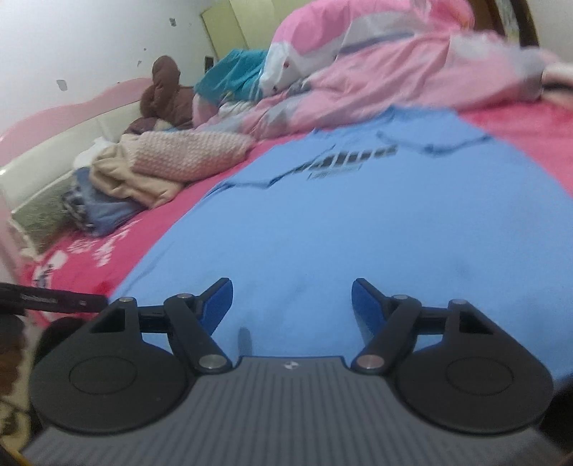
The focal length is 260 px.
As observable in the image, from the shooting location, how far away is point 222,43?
2053mm

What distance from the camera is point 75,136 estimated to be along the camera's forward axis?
3.054ft

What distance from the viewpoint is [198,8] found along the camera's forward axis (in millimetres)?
1920

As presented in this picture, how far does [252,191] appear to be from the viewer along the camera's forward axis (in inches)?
16.47

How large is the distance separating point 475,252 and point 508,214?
2.14 inches

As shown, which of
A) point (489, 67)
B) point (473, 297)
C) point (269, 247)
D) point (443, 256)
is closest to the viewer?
point (473, 297)

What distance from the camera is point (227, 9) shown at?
183.3 centimetres

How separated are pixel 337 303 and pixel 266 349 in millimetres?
54

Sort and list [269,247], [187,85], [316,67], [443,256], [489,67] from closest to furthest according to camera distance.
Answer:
[443,256], [269,247], [489,67], [316,67], [187,85]

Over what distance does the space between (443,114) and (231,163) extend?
0.51 m

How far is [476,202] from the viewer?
0.19m

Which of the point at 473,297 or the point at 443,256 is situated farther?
the point at 443,256

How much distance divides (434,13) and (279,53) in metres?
0.54

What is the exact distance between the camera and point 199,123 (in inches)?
43.03

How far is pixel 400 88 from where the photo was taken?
0.53 m

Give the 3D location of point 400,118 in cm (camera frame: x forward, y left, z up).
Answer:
(49.9, -23.0, 21.0)

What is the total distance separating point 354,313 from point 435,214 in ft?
0.38

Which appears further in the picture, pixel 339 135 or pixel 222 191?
pixel 339 135

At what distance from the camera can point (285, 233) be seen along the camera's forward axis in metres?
0.26

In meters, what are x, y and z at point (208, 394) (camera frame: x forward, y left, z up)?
(0.045, 0.017, -0.036)

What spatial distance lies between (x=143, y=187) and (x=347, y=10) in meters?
0.76

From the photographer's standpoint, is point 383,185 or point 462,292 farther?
point 383,185

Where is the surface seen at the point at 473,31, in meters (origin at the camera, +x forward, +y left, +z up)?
(0.616, -0.670, 0.688)
